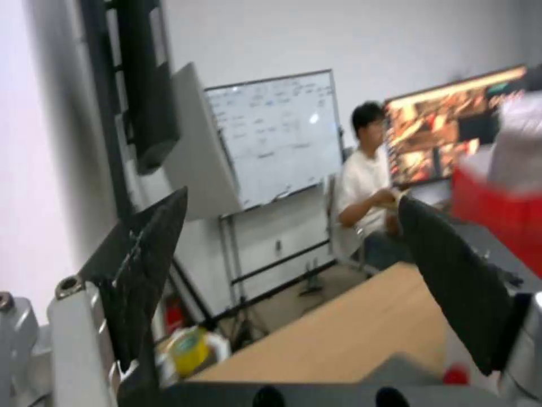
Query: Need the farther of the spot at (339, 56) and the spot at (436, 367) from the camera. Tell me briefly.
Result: It would be the spot at (339, 56).
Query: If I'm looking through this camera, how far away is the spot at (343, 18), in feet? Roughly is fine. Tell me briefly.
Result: Looks like 11 feet.
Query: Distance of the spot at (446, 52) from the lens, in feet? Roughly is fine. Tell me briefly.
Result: 13 feet, roughly.
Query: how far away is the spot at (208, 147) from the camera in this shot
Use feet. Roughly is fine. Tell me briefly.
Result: Estimated at 5 feet.
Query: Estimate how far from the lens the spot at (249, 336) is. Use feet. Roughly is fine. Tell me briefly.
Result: I'd say 8 feet.
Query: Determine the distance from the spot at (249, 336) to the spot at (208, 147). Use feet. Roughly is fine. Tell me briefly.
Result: Straight line: 4 feet.
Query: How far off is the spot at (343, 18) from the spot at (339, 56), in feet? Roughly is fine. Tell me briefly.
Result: They're about 1 foot apart.
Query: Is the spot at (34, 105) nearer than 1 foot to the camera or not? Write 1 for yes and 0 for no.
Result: 0
